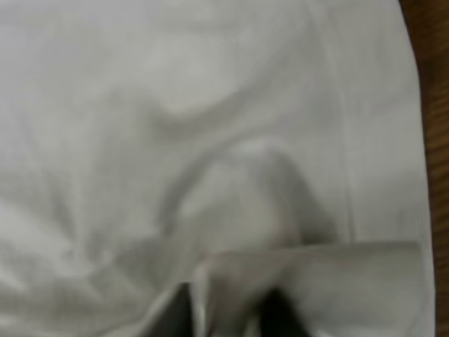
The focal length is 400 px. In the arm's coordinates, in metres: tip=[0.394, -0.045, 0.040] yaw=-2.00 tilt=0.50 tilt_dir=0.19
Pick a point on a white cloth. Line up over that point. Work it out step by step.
White cloth: pixel (72, 62)
Where the gripper would land: (274, 254)
Offset right in the image: about -0.090 m
Offset up in the image: about 0.072 m
Image right, in the arm's axes = (cos(yaw), sin(yaw)) = (cos(-2.00), sin(-2.00)) = (-0.416, -0.909)
Image up, in the arm's axes = (-sin(yaw), cos(yaw)) = (0.909, -0.416)
Move = offset right * image right + offset up * image up = -0.090 * (-0.416, -0.909) + 0.072 * (0.909, -0.416) = (0.103, 0.052) m
Target = tip + move = (0.394, -0.045) + (0.103, 0.052) = (0.497, 0.007) m
Distance to move = sqrt(0.103^2 + 0.052^2) = 0.115 m
Lined up before moving (within 0.02 m)? 0.115 >= 0.02, so no
